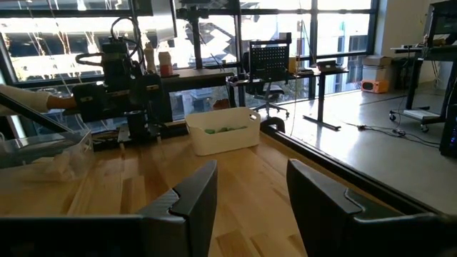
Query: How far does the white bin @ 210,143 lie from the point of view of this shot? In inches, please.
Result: around 23.4 in
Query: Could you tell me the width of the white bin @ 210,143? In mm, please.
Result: around 185 mm
